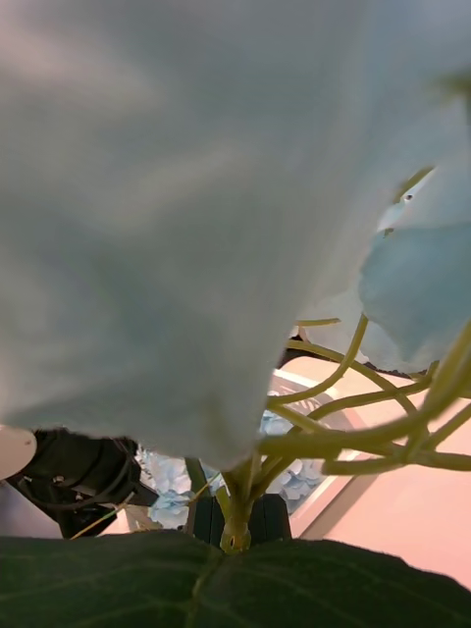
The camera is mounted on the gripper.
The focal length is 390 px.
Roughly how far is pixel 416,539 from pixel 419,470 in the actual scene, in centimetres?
9.7
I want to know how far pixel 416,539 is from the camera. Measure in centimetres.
44.1
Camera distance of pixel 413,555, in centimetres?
43.0
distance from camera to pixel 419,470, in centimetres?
51.4
